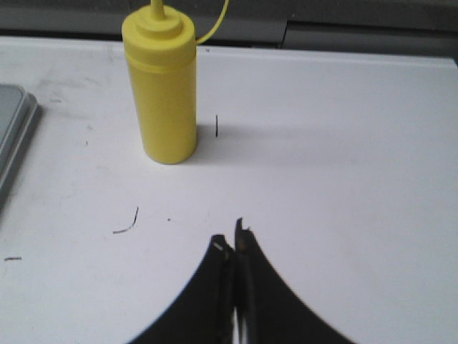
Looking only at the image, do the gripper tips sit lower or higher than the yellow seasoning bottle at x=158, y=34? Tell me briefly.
In the image, the gripper tips appear lower than the yellow seasoning bottle at x=158, y=34.
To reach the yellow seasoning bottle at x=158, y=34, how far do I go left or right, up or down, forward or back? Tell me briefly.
5.9 cm to the left, 6.8 cm up and 20.2 cm forward to get there.
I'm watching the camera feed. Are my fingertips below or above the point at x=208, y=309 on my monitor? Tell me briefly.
In the image, the fingertips are above the point at x=208, y=309.
